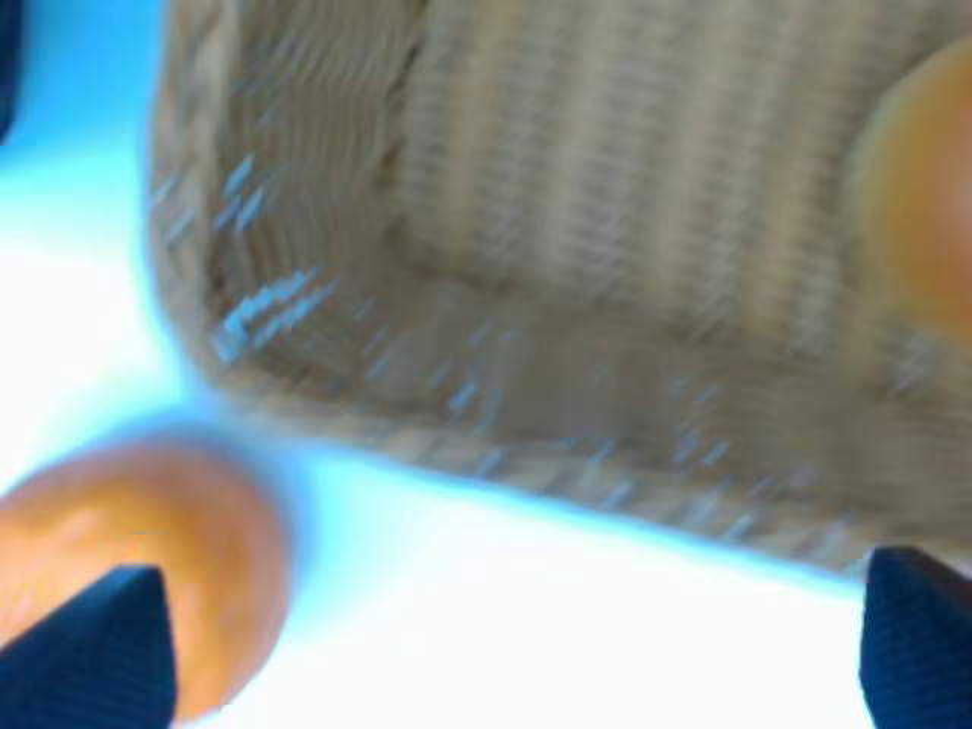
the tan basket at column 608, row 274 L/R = right
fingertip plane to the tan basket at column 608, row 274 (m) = 0.12
